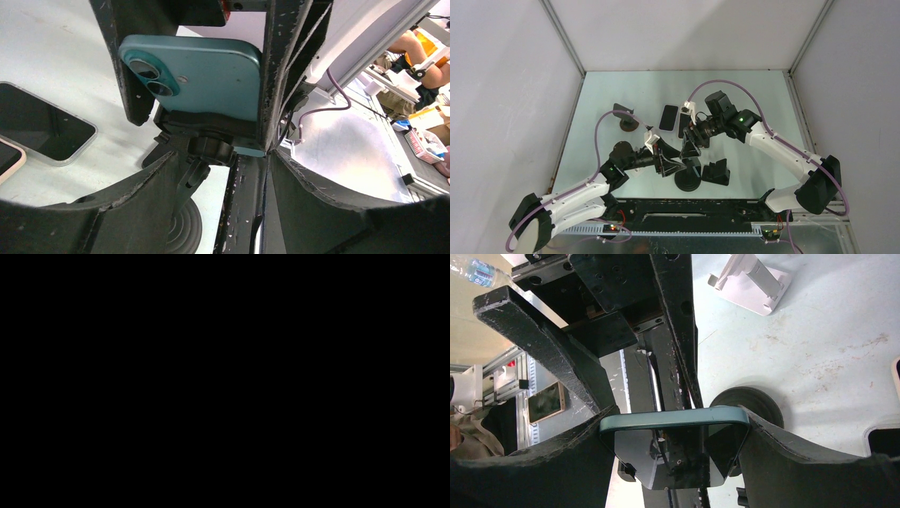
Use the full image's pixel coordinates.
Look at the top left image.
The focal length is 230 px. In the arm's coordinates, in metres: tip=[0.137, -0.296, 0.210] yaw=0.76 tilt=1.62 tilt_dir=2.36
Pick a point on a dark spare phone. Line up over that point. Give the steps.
Dark spare phone: pixel (37, 124)
Going straight down, the gripper lands at: (222, 154)
Error right in the image ~ -0.188 m
Error up in the image ~ 0.118 m
Image right, in the arm's axes = (cos(yaw), sin(yaw)) = (cos(0.76), sin(0.76)) = (0.725, 0.689)
Image up, in the arm's axes = (-sin(yaw), cos(yaw)) = (-0.689, 0.725)
Move = error right * image right + error up * image up = -0.188 * (0.725, 0.689) + 0.118 * (-0.689, 0.725) = (-0.218, -0.044) m
Target = tip + move = (0.137, -0.296) + (-0.218, -0.044) = (-0.081, -0.340) m
Distance to move = sqrt((-0.218)**2 + (-0.044)**2) = 0.222 m
Lined up before the move (within 0.02 m)? 0.222 >= 0.02, so no
